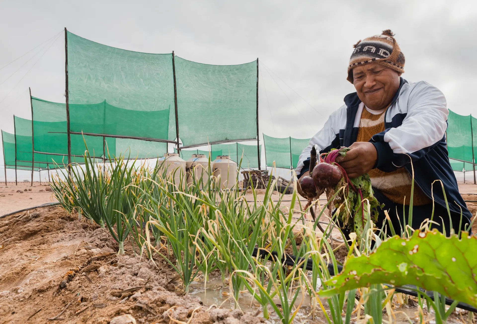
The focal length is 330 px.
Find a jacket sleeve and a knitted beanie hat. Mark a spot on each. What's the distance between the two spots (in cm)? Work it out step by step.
Jacket sleeve: pixel (413, 129), depth ≈ 116.5 cm
Knitted beanie hat: pixel (377, 53), depth ≈ 144.0 cm
Gap in the image plane ≈ 36.5 cm
Depth gap = 144.0 − 116.5 = 27.5 cm
Straight-line distance = √(gap in the image plane² + depth gap²) = √(36.5² + 27.5²) = 45.7 cm
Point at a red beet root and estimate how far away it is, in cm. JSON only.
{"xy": [326, 175], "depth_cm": 99.3}
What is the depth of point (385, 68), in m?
1.459
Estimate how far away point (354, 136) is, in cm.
165.2
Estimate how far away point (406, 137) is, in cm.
114.8
